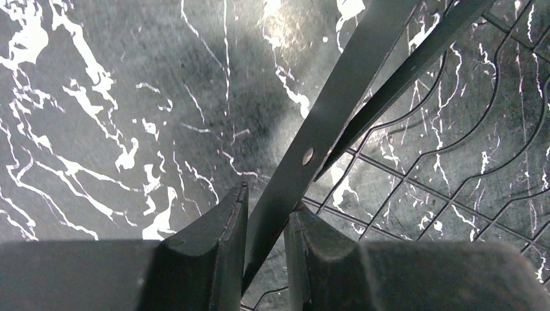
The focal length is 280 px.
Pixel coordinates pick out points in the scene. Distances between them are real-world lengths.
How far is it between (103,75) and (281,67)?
0.329ft

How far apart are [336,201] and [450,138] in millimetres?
84

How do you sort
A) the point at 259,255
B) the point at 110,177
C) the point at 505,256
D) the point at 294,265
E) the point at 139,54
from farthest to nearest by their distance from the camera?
the point at 110,177 → the point at 139,54 → the point at 259,255 → the point at 294,265 → the point at 505,256

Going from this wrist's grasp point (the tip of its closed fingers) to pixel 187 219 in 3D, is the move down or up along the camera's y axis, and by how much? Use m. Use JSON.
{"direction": "down", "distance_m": 0.024}

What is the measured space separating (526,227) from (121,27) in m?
0.305

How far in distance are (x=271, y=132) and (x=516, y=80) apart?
156 millimetres

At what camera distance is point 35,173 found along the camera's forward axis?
17.2 centimetres

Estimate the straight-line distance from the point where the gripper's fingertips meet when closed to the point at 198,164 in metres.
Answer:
0.053

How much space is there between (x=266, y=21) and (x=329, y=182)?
4.15 inches

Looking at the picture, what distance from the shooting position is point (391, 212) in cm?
19.7

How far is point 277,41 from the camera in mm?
156

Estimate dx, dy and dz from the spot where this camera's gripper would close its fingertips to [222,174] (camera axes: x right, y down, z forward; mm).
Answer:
(-28, -7, 31)

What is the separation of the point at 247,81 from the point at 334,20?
0.193 ft

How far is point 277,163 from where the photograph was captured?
180mm

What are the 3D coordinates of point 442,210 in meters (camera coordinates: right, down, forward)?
(0.124, 0.037, 0.200)

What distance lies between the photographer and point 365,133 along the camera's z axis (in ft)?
0.582

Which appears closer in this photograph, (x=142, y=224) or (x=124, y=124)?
(x=124, y=124)

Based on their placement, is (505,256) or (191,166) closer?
(505,256)

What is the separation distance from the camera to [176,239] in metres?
0.078

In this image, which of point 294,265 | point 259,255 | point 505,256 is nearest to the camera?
point 505,256

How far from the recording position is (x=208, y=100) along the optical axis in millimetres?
164

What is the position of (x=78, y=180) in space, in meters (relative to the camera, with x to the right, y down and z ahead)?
(-0.121, 0.014, 0.175)

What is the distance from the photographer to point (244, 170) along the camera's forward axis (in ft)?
0.591

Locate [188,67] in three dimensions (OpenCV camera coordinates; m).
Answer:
(-0.046, -0.051, 0.158)

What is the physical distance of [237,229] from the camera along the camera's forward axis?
0.104 m

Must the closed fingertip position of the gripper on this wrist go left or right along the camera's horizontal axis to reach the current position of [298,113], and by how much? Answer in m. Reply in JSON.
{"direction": "right", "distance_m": 0.019}
